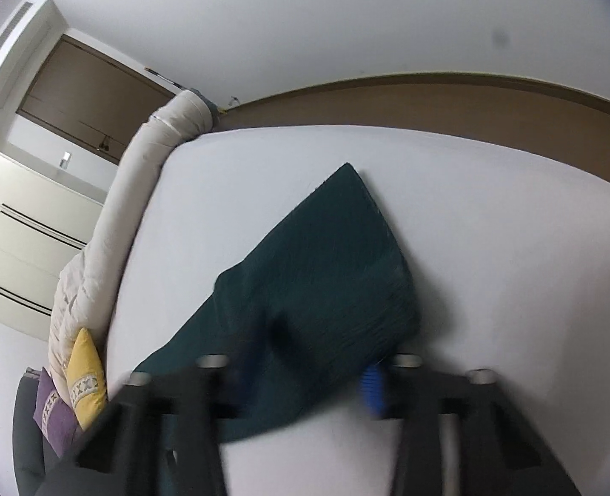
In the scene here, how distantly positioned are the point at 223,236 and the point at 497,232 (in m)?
0.200

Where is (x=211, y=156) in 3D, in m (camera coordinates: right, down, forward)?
(-0.124, -0.122, 0.318)

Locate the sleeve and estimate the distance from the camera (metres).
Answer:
(327,248), 0.128 metres

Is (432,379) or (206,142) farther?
(206,142)

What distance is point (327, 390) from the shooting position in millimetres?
105

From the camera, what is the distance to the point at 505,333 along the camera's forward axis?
0.071 metres

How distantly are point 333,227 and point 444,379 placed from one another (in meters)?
0.086

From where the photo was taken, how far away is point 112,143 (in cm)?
188.0

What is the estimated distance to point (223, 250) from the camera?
0.705 feet

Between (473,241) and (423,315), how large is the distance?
3.6 cm

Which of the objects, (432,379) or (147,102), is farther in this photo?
(147,102)

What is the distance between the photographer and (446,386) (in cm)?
6.5

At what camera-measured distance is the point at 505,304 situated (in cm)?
7.4

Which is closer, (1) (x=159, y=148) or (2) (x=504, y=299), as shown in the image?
(2) (x=504, y=299)

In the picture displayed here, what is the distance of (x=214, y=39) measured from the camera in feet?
3.359

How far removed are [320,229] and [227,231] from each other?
113 millimetres

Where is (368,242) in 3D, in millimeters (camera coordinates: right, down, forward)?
(29, -3, 117)

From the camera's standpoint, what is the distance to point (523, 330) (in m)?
0.066
